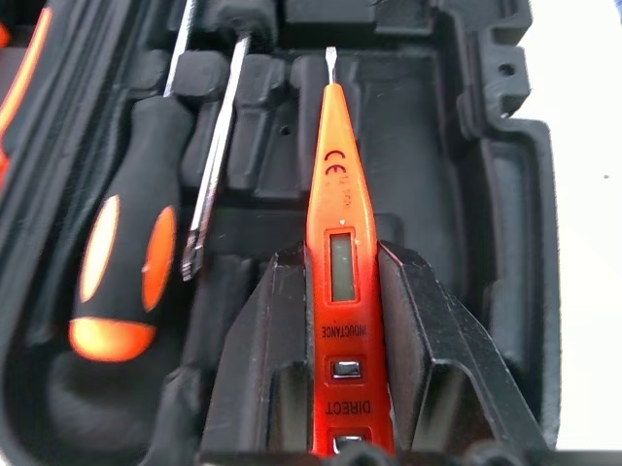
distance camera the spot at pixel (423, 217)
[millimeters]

~117 mm

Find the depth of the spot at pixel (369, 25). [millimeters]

~138 mm

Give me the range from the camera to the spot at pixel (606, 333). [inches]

~4.3 in

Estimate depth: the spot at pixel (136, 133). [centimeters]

~11.8 cm

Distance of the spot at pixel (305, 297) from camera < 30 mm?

no

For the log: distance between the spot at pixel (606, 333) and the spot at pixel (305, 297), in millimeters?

~97 mm

